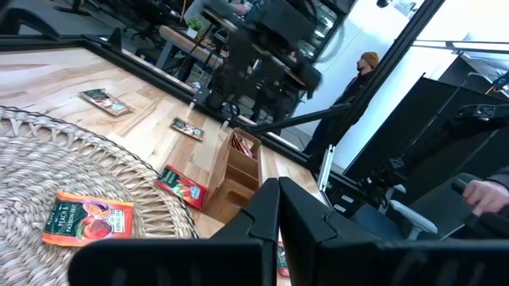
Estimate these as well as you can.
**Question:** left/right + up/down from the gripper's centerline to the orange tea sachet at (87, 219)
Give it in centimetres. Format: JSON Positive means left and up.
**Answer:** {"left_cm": 17.5, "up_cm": -9.8}

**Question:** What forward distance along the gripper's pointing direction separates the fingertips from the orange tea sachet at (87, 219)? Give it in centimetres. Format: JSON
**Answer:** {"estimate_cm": 11.2}

